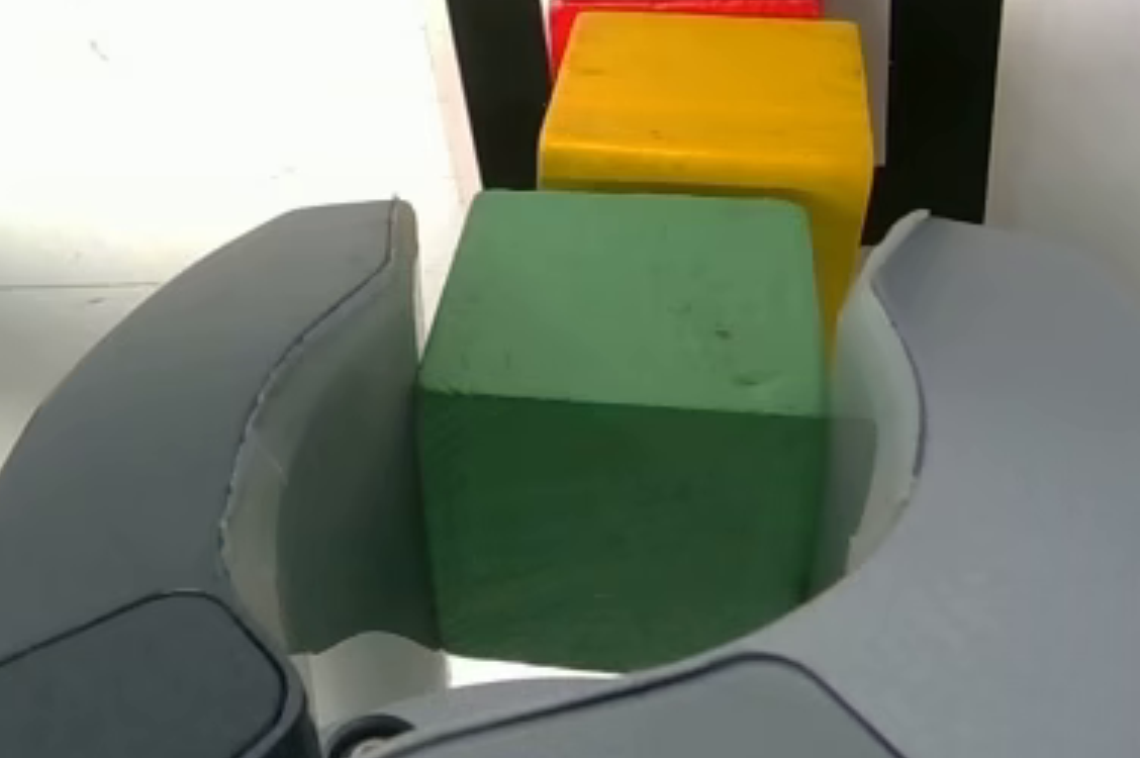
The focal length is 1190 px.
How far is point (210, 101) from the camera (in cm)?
25.2
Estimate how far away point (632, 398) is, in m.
0.11
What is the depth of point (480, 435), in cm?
11.4
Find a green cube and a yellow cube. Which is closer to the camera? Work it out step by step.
Green cube: pixel (623, 389), depth ≈ 11.0 cm
Yellow cube: pixel (671, 101), depth ≈ 15.3 cm
Comparison: 11.0 < 15.3
Closer: green cube
